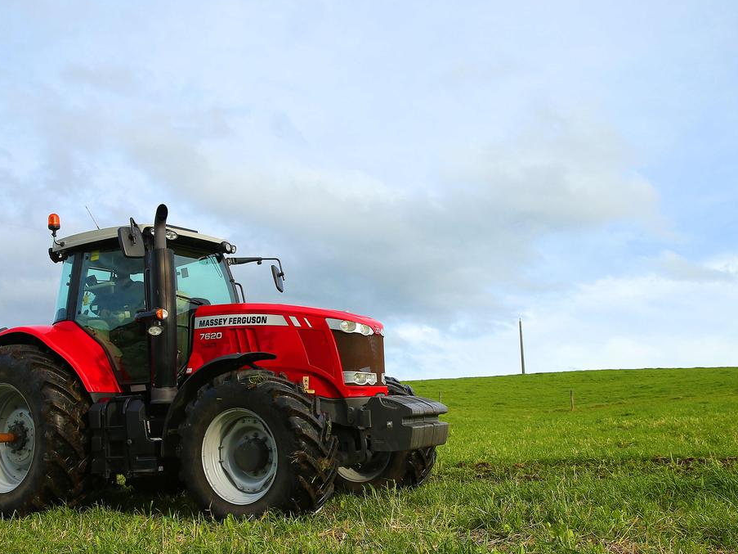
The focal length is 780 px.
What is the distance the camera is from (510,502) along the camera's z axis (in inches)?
259

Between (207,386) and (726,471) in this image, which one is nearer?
(207,386)

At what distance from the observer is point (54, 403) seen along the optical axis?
305 inches

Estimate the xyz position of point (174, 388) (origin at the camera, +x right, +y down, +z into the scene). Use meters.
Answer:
(-2.00, 1.14, 8.02)

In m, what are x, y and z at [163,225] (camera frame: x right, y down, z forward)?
(-2.11, -0.53, 8.04)

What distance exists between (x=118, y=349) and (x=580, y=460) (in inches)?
307

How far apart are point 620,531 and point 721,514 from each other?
3.73 feet

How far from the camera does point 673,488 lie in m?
7.72

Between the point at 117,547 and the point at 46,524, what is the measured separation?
193cm

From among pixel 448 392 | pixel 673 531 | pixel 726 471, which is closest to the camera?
pixel 673 531

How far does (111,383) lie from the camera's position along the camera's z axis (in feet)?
27.2

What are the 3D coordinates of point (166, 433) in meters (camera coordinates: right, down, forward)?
(-1.90, 1.46, 7.33)

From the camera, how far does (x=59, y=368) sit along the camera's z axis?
812cm

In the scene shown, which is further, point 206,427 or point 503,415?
point 503,415

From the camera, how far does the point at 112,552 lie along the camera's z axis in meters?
5.17

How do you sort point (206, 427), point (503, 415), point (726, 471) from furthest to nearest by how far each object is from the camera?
point (503, 415)
point (726, 471)
point (206, 427)

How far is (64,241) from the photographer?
30.4 ft

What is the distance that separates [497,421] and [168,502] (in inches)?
825

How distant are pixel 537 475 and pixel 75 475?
238 inches

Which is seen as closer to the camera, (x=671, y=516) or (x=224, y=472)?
(x=671, y=516)

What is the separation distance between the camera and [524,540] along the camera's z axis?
515 cm

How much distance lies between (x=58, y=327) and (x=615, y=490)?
6179mm

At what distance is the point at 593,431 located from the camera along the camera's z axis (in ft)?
64.8
